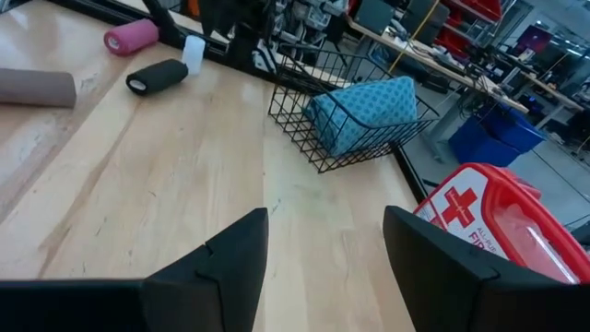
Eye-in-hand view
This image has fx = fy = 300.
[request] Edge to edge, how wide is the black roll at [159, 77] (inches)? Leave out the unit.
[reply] 1.8
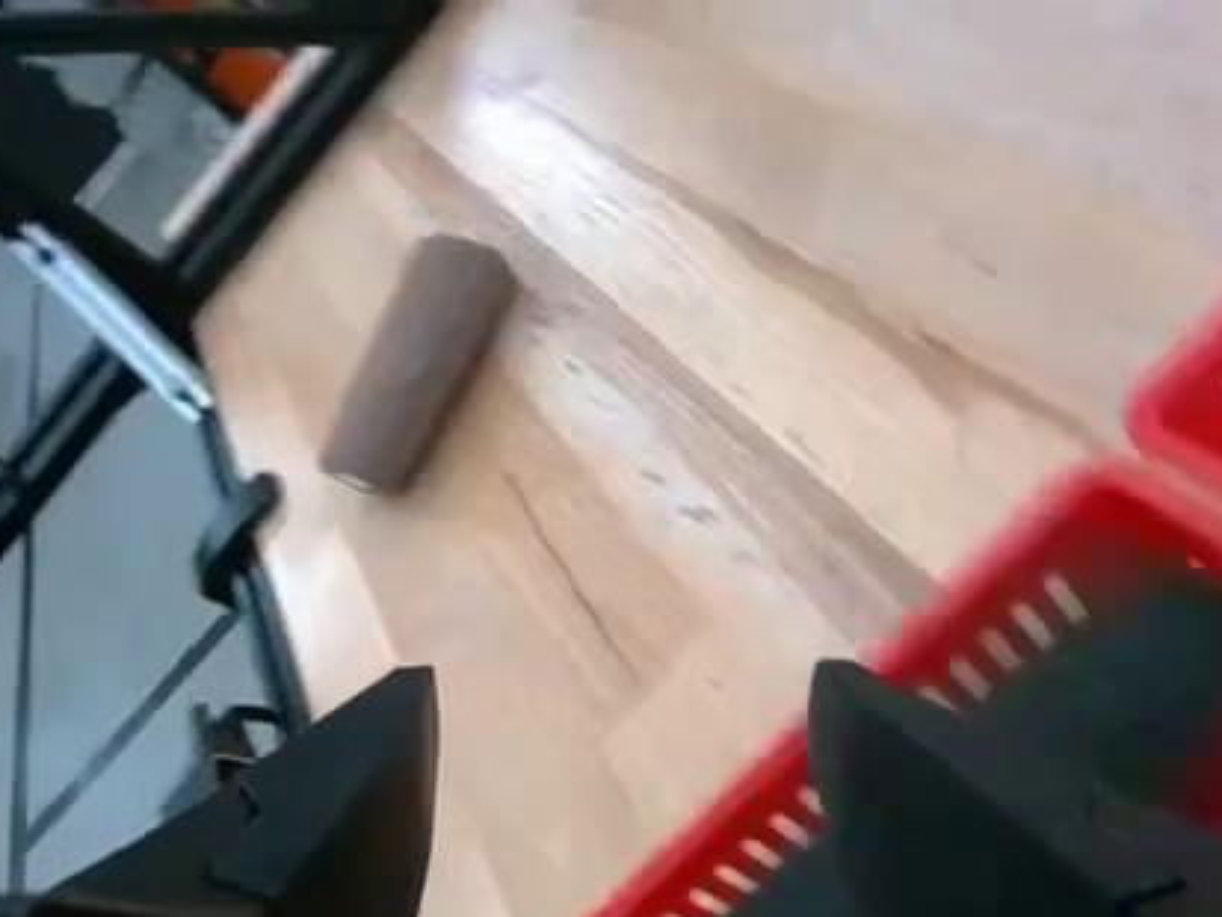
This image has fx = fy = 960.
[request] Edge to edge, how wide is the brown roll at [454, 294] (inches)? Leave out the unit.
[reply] 1.6
